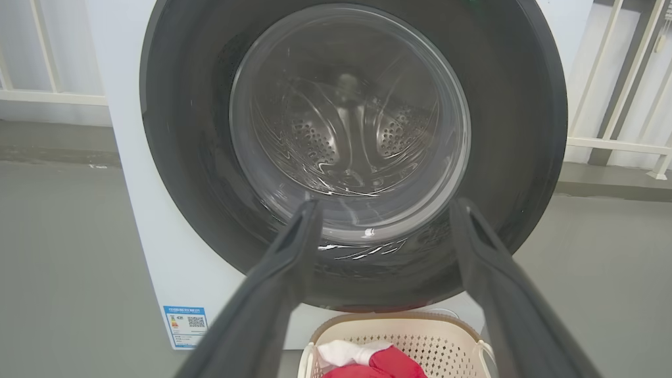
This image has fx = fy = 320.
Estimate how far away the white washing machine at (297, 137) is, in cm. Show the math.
Real size ≈ 53.9 cm
Opposite edges: (116, 137), (564, 137)
Size in pixels = 564 - 116 = 448 px
Distance from the camera = focal length * real size / size in pixels = 320 * 53.9 / 448 = 38.5 cm
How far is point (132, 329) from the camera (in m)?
0.608
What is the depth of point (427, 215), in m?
0.471
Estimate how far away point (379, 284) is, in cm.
45.9
